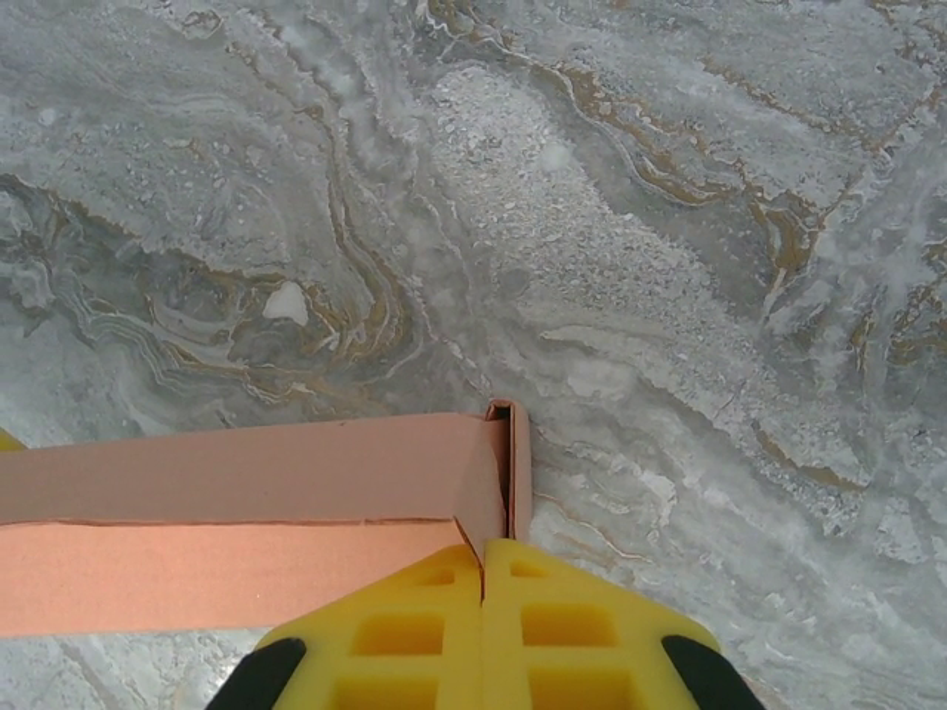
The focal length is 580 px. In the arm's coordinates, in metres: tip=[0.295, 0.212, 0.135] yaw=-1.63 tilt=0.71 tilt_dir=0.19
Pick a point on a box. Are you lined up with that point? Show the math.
Box: pixel (104, 533)
Where the gripper would land if lowered vertically: (553, 532)
Offset right in the picture: about -0.068 m
Offset up in the picture: about 0.008 m
Picture right, in the arm's axes = (cos(yaw), sin(yaw)) = (cos(-1.63), sin(-1.63)) = (-0.059, -0.998)
Picture up, in the arm's axes = (-sin(yaw), cos(yaw)) = (0.998, -0.059)
Move = offset right * picture right + offset up * picture up = -0.068 * (-0.059, -0.998) + 0.008 * (0.998, -0.059) = (0.012, 0.067) m
Target = tip + move = (0.295, 0.212) + (0.012, 0.067) = (0.307, 0.279) m
Distance to move = sqrt(0.012^2 + 0.067^2) = 0.068 m
Lined up (within 0.02 m)? 0.068 >= 0.02, so no
